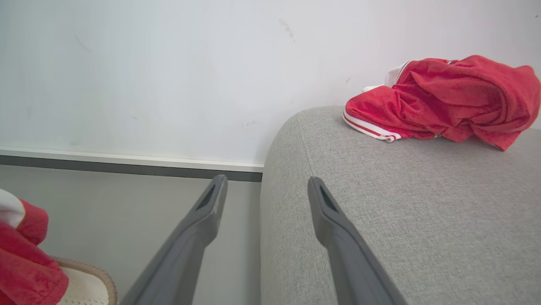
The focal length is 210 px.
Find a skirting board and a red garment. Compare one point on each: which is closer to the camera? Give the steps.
Skirting board: at (166, 168), depth: about 62.7 cm
Red garment: at (457, 100), depth: about 20.1 cm
Compare the depths: 20.1 < 62.7
Closer to the camera: red garment
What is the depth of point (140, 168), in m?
0.622
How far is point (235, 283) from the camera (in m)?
0.441
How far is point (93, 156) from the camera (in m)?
0.573
